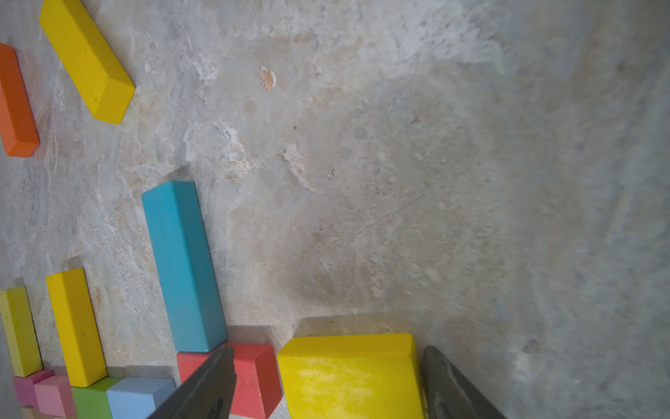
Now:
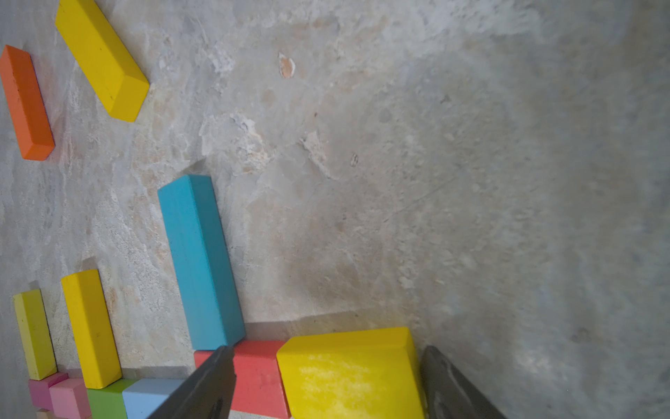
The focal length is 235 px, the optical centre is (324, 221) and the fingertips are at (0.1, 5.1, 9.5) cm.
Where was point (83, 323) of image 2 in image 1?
[68, 322]
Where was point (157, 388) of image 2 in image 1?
[142, 387]
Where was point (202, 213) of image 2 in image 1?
[184, 219]
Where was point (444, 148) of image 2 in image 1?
[413, 167]
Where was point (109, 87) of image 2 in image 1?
[93, 90]
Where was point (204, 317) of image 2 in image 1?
[186, 320]
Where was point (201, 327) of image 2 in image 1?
[183, 329]
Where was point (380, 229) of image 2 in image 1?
[354, 241]
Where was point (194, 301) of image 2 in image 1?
[176, 304]
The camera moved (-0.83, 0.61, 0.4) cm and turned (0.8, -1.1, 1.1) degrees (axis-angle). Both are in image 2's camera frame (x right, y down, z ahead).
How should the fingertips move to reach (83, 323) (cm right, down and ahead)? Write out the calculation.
Match in image 1: (68, 322)
Lens distortion: small
Corrected for the turn = (68, 322) rotated by (-0.8, 1.1, -1.1) degrees = (78, 329)
Disparity in y = 329 - 323 = 6 px, too small to triangulate
Depth ≈ 19.4 cm
Right of the camera ≈ -20.0 cm
Down from the camera ≈ 7.8 cm
From the fingertips = (right, down, depth) - fingertips = (-20.0, 7.8, 19.4) - (0.1, 5.1, 9.5) = (-20.1, 2.7, 9.9) cm
Between the fingers? no
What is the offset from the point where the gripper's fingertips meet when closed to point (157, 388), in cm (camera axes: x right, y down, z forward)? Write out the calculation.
Match in image 1: (142, 387)
Lens distortion: small
Corrected for the turn = (142, 387) rotated by (-0.8, 1.1, -1.1) degrees = (151, 393)
Disparity in x = 151 - 157 = -6 px, too small to triangulate
Depth ≈ 16.5 cm
Right of the camera ≈ -11.8 cm
Down from the camera ≈ 10.9 cm
From the fingertips = (right, down, depth) - fingertips = (-11.8, 10.9, 16.5) - (0.1, 5.1, 9.5) = (-11.9, 5.8, 7.0) cm
Between the fingers? no
